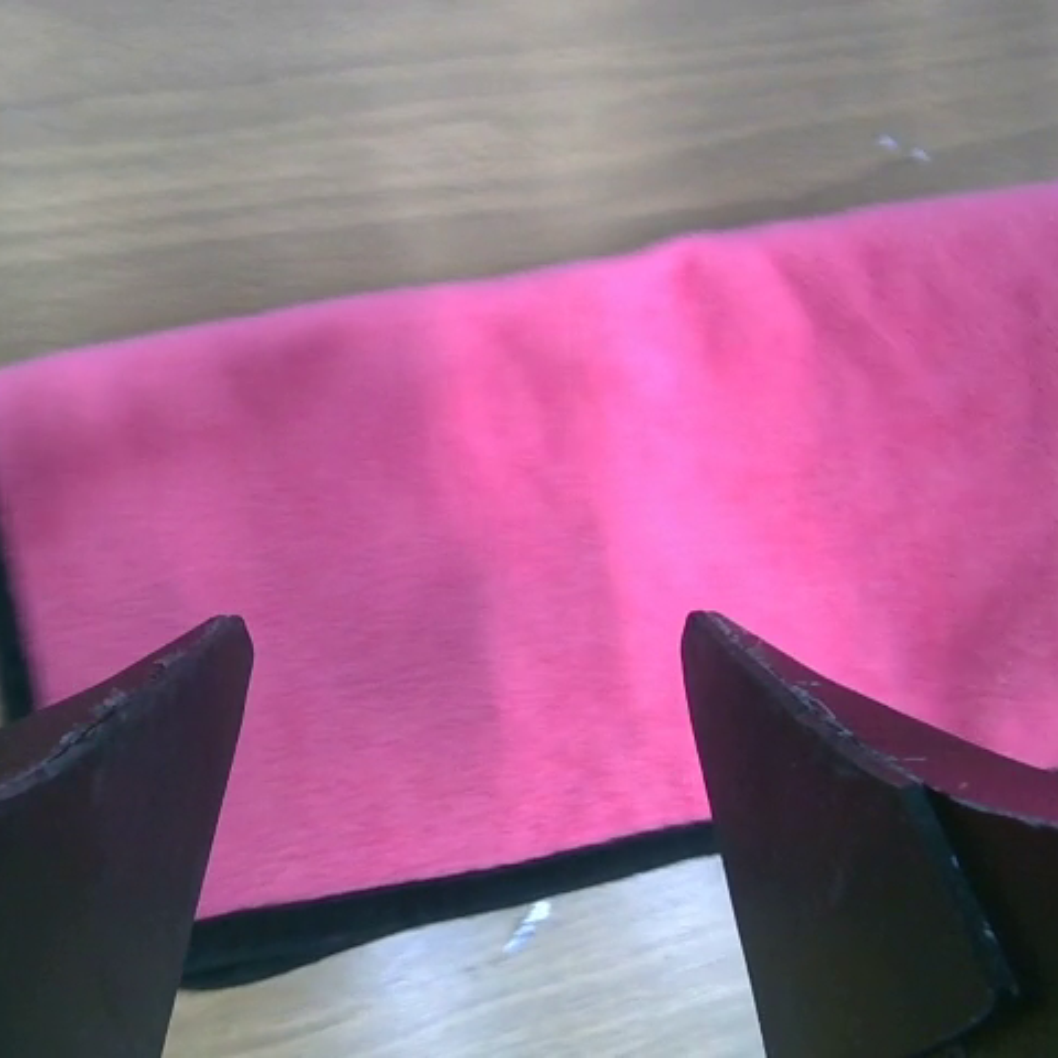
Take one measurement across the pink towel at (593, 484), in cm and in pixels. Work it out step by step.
Real span ~ 14.8 cm
Edge pixels: (550, 269), (668, 859)
Span in the image = sqrt((668 - 550)**2 + (859 - 269)**2) = 602 px
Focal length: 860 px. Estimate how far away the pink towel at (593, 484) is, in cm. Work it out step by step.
Distance from the camera = focal length * real span / span in the image = 860 * 14.8 / 602 = 21.1 cm
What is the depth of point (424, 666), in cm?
20.1
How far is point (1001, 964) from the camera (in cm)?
6.1
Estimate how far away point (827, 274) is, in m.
0.224
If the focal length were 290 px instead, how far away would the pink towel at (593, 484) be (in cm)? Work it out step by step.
Distance from the camera = focal length * real span / span in the image = 290 * 14.8 / 602 = 7.1 cm
